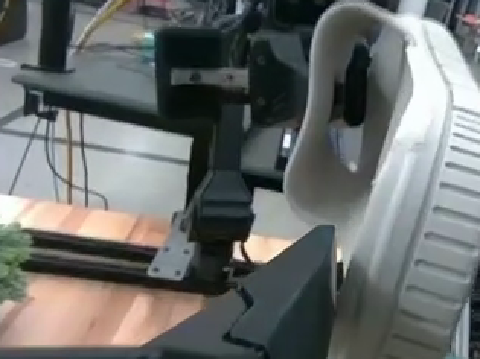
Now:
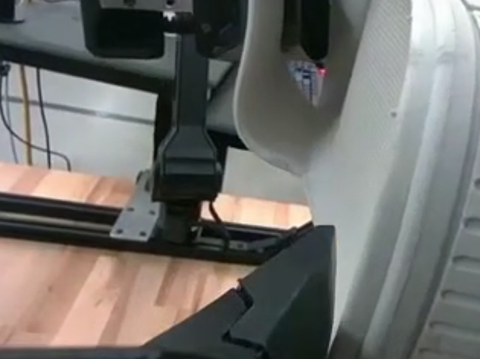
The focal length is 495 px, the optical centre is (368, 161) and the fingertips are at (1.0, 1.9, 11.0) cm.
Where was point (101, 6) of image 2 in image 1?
[172, 83]
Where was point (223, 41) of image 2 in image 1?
[275, 114]
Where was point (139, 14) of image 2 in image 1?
[203, 88]
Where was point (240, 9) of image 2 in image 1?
[293, 89]
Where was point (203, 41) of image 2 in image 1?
[258, 112]
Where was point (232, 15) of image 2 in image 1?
[282, 90]
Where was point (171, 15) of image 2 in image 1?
[229, 89]
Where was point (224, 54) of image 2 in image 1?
[276, 123]
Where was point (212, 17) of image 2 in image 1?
[266, 92]
